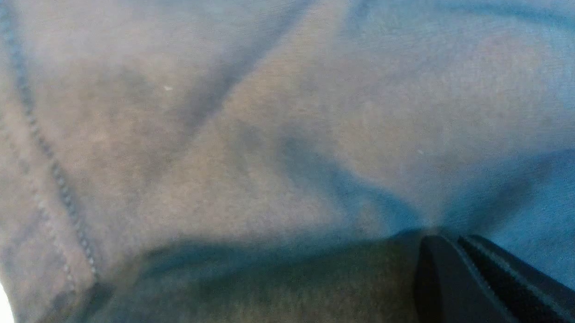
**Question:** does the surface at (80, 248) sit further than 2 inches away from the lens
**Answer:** Yes

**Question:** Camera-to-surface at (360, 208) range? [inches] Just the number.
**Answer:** 4

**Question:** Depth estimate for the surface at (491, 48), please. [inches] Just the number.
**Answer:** 4

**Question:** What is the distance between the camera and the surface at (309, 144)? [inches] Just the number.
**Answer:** 4

